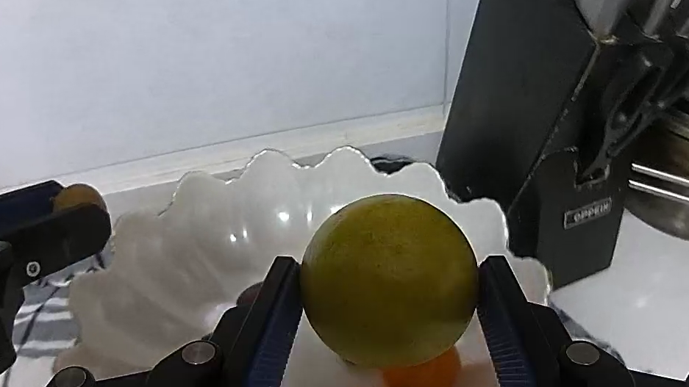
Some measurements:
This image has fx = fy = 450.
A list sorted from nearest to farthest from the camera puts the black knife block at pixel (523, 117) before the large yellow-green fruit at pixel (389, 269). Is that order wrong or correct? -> Wrong.
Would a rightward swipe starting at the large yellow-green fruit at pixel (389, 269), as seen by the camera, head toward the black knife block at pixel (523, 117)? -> Yes.
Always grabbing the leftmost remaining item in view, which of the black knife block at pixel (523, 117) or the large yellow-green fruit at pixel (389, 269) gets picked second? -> The black knife block.
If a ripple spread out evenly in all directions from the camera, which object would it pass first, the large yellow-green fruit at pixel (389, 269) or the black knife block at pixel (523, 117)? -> The large yellow-green fruit.
